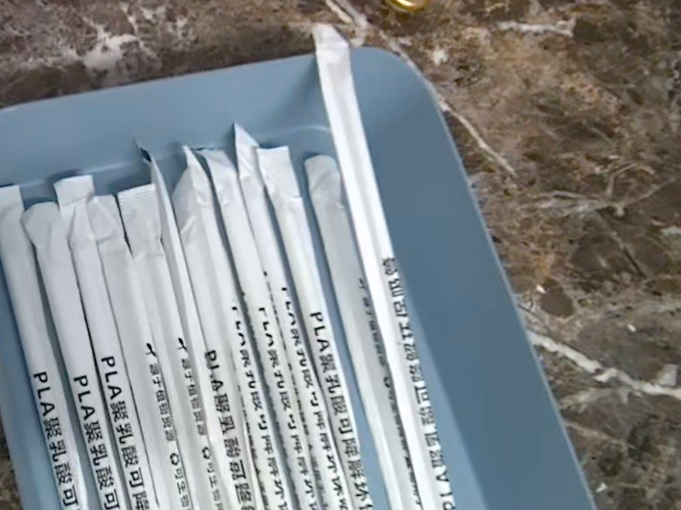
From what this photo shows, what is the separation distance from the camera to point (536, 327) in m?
0.326

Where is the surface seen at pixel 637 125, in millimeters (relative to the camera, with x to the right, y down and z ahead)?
(132, -56, 395)

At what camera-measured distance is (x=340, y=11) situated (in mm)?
331

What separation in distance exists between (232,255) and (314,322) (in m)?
0.040

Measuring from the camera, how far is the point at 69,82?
25.2 centimetres

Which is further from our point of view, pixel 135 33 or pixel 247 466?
pixel 135 33

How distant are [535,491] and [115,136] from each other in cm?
19.4

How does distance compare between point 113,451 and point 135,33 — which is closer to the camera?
point 113,451

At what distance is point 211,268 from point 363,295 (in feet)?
0.211

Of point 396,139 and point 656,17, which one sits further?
point 656,17

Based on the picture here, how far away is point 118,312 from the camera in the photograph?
0.223 metres

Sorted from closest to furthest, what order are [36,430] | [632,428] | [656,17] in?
[36,430]
[632,428]
[656,17]

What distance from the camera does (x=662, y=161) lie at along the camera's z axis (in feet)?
1.296

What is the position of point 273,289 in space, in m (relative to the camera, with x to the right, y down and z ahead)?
(-0.027, 0.012, 0.258)

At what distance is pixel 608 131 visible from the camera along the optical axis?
0.385m

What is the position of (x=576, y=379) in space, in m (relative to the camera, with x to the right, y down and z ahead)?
(0.092, 0.052, 0.327)

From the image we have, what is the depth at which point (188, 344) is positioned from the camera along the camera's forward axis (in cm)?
23.0

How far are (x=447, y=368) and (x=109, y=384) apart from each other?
0.447 ft

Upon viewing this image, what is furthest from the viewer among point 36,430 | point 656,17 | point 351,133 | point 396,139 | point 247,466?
point 656,17

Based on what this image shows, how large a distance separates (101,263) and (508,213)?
0.631ft

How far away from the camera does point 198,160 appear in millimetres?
261

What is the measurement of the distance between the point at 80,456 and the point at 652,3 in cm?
37.5

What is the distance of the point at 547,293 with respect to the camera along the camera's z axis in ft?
1.098
